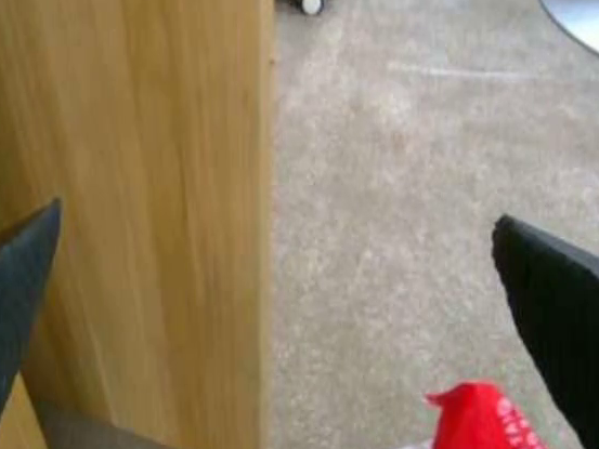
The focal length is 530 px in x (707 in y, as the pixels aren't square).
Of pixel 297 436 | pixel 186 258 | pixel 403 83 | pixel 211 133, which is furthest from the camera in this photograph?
pixel 403 83

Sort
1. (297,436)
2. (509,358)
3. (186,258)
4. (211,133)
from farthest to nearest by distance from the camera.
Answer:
1. (509,358)
2. (297,436)
3. (186,258)
4. (211,133)

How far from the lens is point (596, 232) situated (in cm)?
81.2

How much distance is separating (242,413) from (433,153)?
1.871 ft

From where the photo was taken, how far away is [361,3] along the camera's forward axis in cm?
126.6

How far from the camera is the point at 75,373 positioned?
1.683 feet

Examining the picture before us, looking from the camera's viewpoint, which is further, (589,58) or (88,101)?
(589,58)

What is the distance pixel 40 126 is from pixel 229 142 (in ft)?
0.476

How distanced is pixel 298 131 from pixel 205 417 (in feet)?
1.778

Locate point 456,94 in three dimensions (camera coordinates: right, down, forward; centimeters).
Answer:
(29.1, -18.3, 103.4)

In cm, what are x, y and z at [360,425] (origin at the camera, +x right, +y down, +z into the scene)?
(6.7, 17.4, 61.4)

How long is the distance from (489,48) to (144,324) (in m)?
0.938

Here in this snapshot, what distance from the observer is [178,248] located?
389 millimetres

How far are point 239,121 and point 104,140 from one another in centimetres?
10.3

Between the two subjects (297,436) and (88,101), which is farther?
(297,436)

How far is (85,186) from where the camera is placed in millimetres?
380

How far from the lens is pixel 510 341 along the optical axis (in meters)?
0.689

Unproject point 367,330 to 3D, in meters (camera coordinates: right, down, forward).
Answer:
(0.085, 0.103, 0.696)

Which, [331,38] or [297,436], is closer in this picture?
[297,436]

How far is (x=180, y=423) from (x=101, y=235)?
17.7cm

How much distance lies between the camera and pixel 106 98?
1.099 feet

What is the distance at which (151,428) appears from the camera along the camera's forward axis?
0.522 m

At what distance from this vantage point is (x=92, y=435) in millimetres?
528
